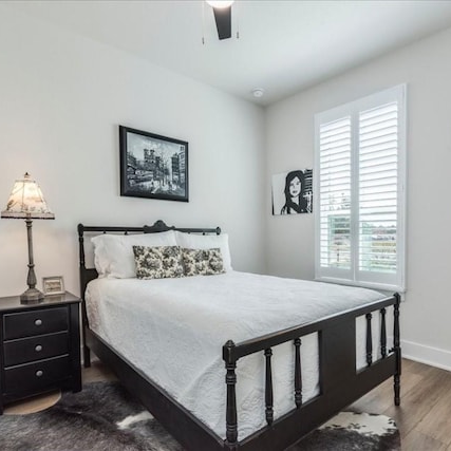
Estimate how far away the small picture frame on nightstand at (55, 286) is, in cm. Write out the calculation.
Edges: (42, 285), (64, 285)
Physical size ≈ 17.0 cm
Apparent size = 64 − 42 = 22 px
Focal length ≈ 320 px
Depth = focal length × physical size / apparent size = 320 × 17.0 / 22 = 247.3 cm
